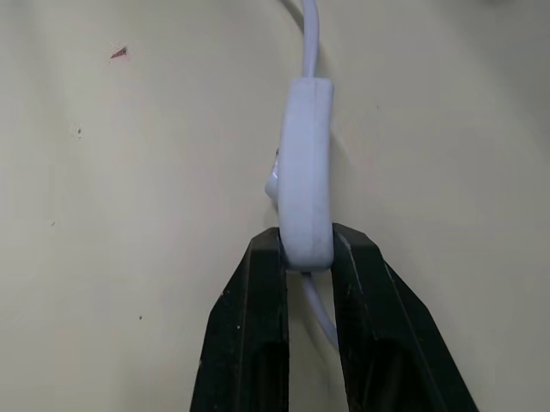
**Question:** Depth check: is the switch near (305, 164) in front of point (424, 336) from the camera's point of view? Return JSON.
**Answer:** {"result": false}

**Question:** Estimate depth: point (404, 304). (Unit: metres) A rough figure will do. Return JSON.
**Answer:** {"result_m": 0.07}

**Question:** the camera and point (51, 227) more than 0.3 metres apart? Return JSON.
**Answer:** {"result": false}

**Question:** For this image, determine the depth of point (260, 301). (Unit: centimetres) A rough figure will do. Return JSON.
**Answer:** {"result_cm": 7}

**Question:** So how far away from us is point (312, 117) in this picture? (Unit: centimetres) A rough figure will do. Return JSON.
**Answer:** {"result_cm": 9}

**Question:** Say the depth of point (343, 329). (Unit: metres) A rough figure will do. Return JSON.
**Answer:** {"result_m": 0.07}

